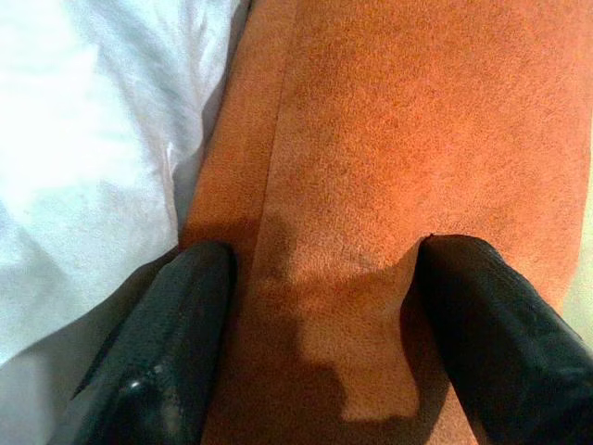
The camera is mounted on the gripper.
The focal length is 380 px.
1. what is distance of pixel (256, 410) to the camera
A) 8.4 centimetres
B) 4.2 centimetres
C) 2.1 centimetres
A
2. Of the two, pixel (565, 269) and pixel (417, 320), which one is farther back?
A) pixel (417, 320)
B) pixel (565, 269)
B
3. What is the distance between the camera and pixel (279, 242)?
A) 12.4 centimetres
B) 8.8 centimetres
B
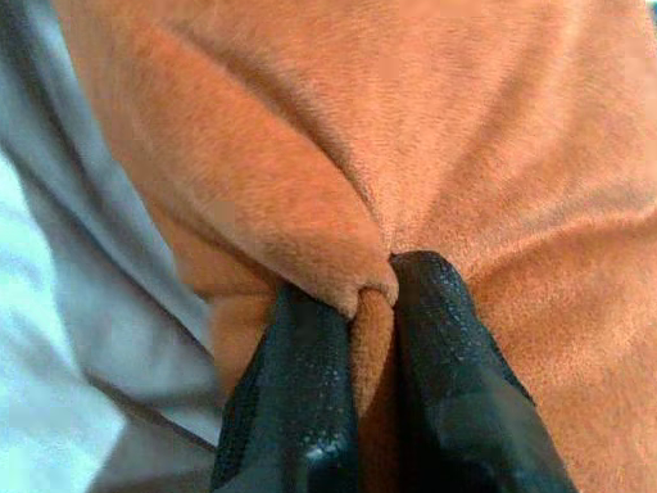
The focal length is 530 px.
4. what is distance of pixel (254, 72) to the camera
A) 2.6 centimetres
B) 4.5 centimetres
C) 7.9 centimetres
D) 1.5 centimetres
C
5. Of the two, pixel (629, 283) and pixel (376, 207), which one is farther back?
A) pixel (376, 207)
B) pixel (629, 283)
B
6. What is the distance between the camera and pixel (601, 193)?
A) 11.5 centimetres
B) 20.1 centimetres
A
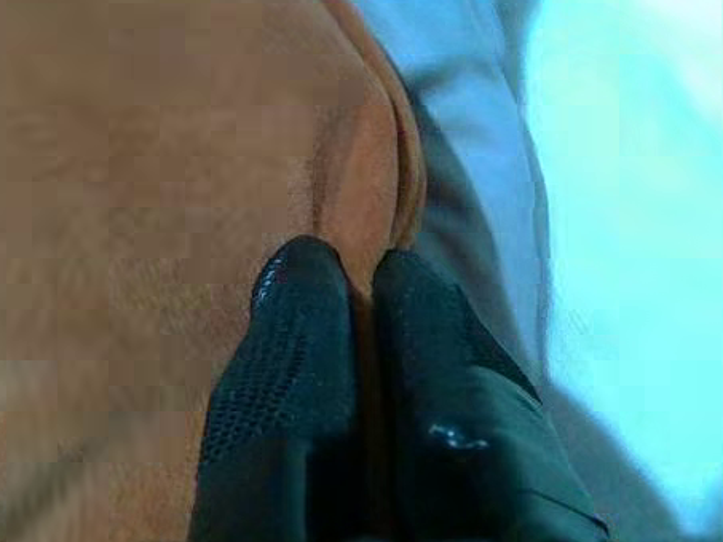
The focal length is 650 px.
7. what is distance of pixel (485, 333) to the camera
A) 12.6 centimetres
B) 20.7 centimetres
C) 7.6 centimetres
C
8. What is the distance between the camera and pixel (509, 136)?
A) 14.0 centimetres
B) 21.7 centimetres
A
